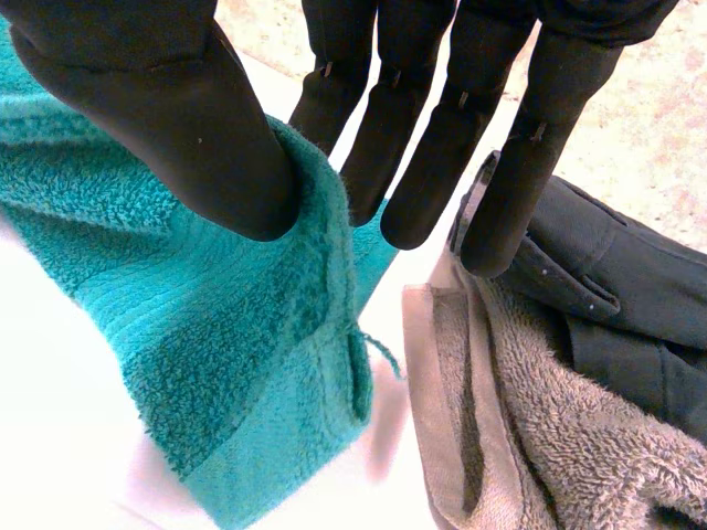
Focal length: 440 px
- Camera-to-grey towel @ [519, 432] range?
[a] 18.4 centimetres
[b] 9.7 centimetres
[c] 5.1 centimetres
- [a]
- Find the distance between the dark garment @ [619, 299] and the camera.
[a] 17.0 centimetres
[b] 30.7 centimetres
[c] 5.2 centimetres
[d] 9.4 centimetres
- [a]
- is the surface at [618, 357] nearer to camera compared to the surface at [69, 472]
[a] No
[b] Yes
- [a]
- Could you check if the surface at [540, 454] is closer to the camera than 9 centimetres?
[a] Yes
[b] No
- [b]
- What is the distance between the camera and the surface at [426, 483]?
[a] 12.2 centimetres
[b] 8.0 centimetres
[c] 5.3 centimetres
[d] 18.5 centimetres
- [d]
